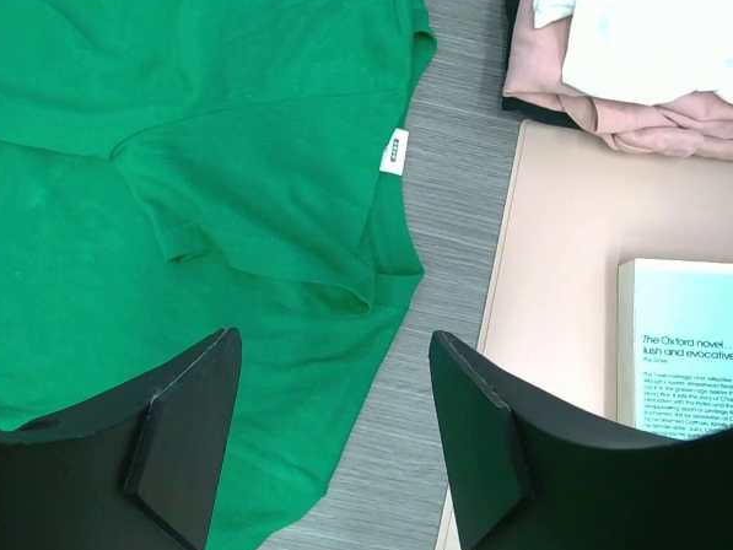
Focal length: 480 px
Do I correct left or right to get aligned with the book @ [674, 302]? Looks like right.
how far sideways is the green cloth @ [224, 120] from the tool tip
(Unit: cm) It comes to 7.5 cm to the left.
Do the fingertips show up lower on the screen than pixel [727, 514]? No.
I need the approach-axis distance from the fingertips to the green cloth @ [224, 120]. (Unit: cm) Something like 20.0 cm.
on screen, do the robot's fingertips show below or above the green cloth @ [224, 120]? The robot's fingertips appear below the green cloth @ [224, 120] in the picture.
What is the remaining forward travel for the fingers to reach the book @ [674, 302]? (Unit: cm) Close to 9.3 cm.
